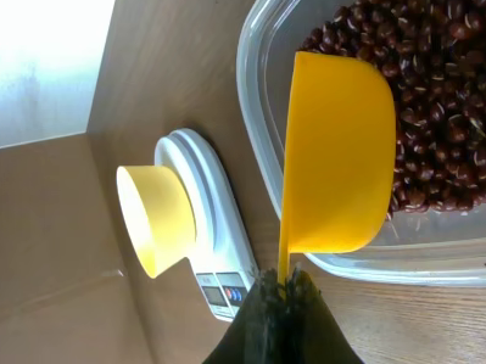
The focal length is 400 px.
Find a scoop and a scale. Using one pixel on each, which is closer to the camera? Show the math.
Scoop: at (340, 133), depth ≈ 10.4 cm
Scale: at (218, 253), depth ≈ 39.9 cm
Compare the depths: 10.4 < 39.9
Closer to the camera: scoop
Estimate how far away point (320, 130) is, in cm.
10.3
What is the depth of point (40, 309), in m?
0.996
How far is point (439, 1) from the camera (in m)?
0.128
